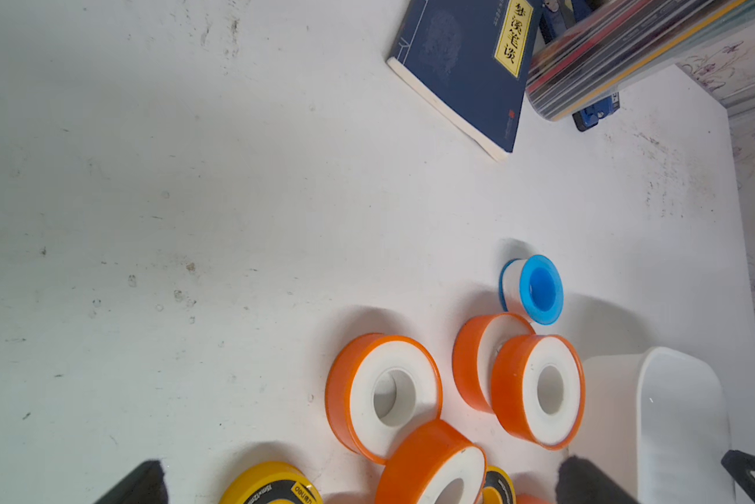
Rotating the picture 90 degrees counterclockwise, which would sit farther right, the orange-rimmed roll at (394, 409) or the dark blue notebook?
the orange-rimmed roll

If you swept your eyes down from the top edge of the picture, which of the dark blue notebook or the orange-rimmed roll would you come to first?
the dark blue notebook

